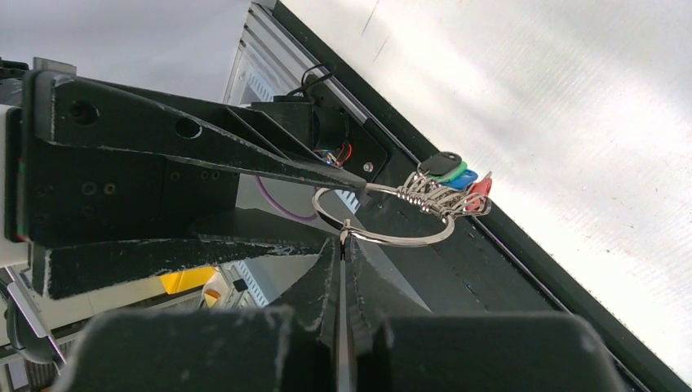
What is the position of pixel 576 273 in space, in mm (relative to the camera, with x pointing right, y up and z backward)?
(223, -72, -339)

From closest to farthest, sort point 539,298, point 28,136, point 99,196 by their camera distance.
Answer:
point 28,136 < point 99,196 < point 539,298

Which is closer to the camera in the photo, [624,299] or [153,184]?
[153,184]

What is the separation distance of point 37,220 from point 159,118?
5.5 cm

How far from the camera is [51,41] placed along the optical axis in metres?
0.498

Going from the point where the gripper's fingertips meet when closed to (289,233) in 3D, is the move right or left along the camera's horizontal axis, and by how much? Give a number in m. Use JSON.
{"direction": "left", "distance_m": 0.027}

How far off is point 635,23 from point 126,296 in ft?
8.702

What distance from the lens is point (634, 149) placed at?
0.295m

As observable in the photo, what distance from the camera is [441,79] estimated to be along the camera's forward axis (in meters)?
0.404

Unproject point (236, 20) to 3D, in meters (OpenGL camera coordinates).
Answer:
(-0.200, 0.325, -0.635)

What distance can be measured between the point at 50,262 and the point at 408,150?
39.2 centimetres

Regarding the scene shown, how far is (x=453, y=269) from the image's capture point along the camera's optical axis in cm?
43.2

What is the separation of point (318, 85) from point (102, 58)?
34.8 centimetres

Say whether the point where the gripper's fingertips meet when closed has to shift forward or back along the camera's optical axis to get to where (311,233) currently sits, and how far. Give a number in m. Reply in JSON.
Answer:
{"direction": "forward", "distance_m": 0.030}

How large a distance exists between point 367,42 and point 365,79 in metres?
0.048

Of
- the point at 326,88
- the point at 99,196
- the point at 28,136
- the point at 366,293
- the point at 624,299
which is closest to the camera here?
the point at 366,293

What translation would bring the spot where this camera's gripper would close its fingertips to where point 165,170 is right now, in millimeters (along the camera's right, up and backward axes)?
(-77, 30, -3)

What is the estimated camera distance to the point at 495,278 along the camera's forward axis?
0.398 metres

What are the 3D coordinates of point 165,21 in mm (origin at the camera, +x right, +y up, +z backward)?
(-294, 287, -565)

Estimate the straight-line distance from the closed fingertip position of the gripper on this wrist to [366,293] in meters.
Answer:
0.065

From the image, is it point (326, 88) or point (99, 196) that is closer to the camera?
point (99, 196)

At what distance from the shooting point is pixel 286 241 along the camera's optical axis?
6.53 inches

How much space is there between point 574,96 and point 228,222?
0.321 metres

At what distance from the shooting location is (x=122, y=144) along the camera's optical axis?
0.405 feet

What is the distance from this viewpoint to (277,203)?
60.5cm

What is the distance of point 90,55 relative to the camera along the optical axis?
1.768 ft
